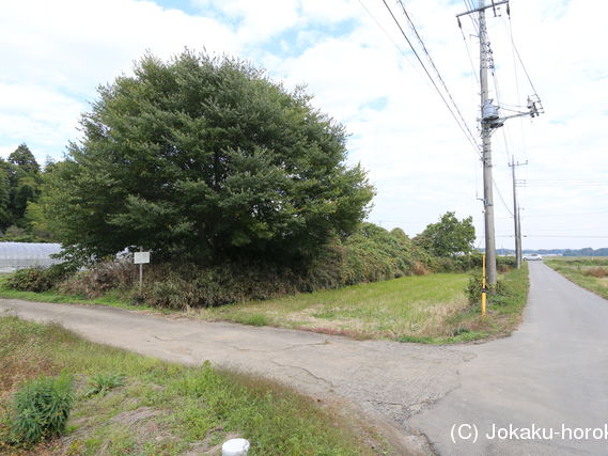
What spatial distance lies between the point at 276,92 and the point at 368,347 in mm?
11527

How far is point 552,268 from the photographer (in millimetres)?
50141

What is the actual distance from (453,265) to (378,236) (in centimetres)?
1324

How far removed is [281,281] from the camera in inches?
630

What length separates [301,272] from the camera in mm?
17472

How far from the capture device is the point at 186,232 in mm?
12770

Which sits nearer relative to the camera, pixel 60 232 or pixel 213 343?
pixel 213 343

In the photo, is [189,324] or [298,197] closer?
[189,324]

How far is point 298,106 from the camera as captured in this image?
1564 cm

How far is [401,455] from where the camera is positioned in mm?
3423

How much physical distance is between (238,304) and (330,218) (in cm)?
504

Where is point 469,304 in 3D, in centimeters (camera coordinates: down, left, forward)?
(256, -552, 1171)

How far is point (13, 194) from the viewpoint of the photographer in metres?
69.9

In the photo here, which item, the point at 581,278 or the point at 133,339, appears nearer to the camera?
the point at 133,339

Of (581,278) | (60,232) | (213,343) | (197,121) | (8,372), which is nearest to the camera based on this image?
(8,372)

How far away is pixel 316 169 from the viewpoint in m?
14.7

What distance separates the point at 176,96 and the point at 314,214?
665cm

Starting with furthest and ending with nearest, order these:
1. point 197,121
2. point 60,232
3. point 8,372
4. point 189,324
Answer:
1. point 60,232
2. point 197,121
3. point 189,324
4. point 8,372

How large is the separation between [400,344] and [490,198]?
8.19 m

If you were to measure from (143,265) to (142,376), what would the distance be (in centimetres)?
1075

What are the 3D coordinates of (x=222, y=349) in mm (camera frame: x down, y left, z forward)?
(2500, 1666, 7293)

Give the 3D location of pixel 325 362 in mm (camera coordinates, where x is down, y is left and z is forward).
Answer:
(2432, -387, 6394)

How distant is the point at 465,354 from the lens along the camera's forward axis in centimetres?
680
